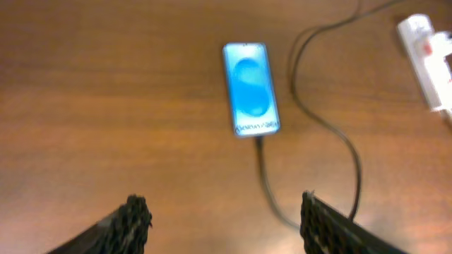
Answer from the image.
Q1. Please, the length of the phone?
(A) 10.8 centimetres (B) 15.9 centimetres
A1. B

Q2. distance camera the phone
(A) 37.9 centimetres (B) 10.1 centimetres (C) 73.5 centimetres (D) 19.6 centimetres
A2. A

